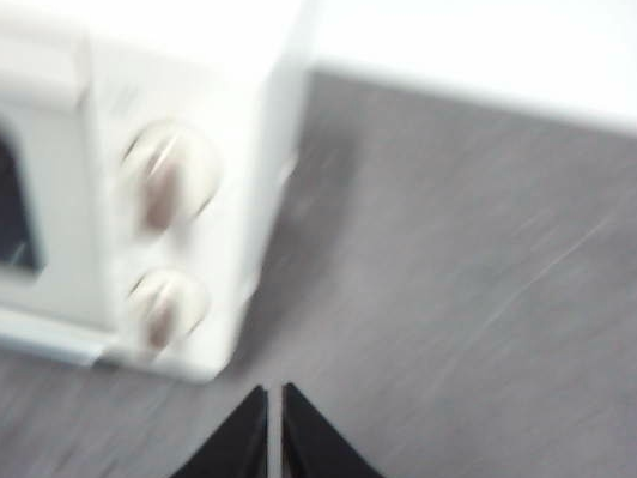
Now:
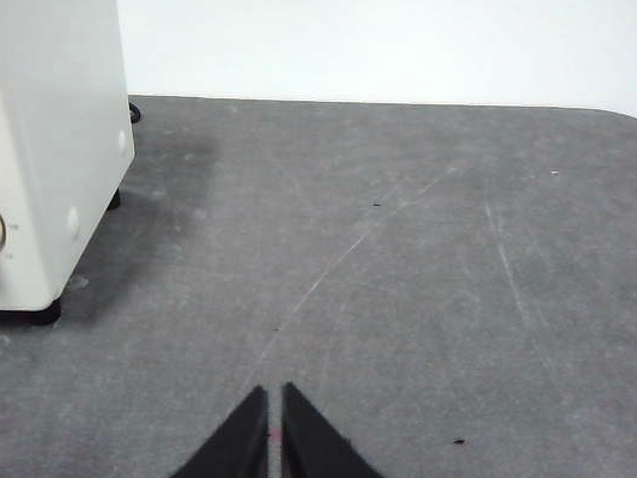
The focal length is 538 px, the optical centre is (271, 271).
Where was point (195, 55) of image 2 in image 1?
[346, 31]
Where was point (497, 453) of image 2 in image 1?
out of view
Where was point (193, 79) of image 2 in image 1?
[337, 55]
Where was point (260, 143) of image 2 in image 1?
[403, 151]
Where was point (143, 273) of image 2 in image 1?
[291, 315]
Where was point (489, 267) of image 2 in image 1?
[635, 369]
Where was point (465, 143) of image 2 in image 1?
[621, 185]
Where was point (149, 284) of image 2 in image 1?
[297, 330]
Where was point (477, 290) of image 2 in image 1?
[621, 397]
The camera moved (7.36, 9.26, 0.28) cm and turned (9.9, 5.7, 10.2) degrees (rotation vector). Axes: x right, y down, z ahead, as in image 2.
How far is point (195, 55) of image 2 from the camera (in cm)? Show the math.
Same point in image 1: (346, 31)
Lens distortion: small
With the camera's turn undone = (346, 31) rotated by (-9.9, -5.7, -10.2) degrees = (257, 132)
Parallax in y = 132 − 55 = 77 px
Pixels from centre = 132 − 271 = -139 px
Depth = (focal length × move down − pixels from centre × move ahead) / parallax = (538 × 9.26 − (-139) × 0.28) / 77 = (4981.88 − (-38.92)) / 77 = 5020.8 / 77 = 65.2 cm
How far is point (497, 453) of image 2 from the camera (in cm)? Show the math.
Same point in image 1: out of view, so can't triangulate
Depth ≈ 25.0 cm
